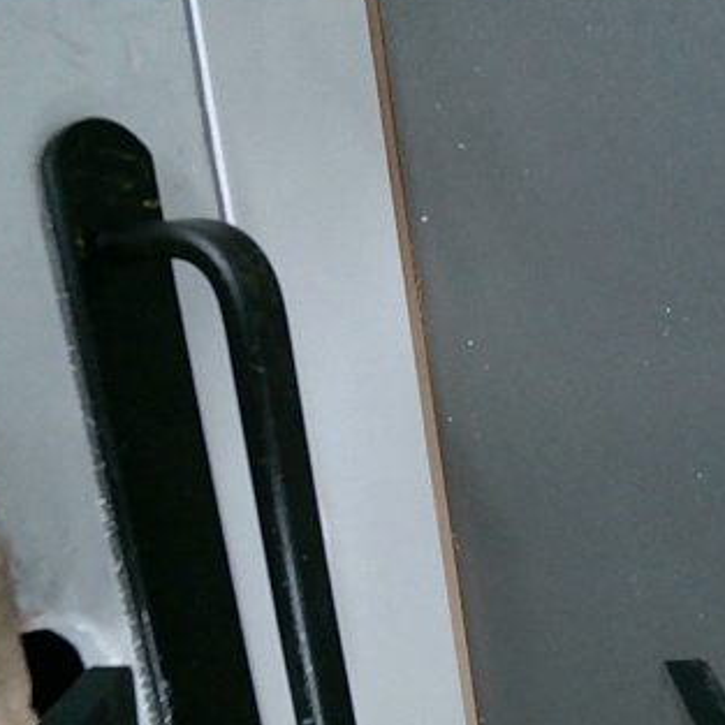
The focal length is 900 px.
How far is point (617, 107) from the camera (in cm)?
29.3
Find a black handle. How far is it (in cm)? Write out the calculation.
Pixel: (119, 244)
Endpoints: (124, 545), (315, 506)
Span in pixels = sqrt((315 - 124)**2 + (545 - 506)**2) = 195 px
True span ~ 3.7 cm
Distance = focal length * true span / span in pixels = 900 * 3.7 / 195 = 17.1 cm
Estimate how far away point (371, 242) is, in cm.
28.8
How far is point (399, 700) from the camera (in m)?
0.285
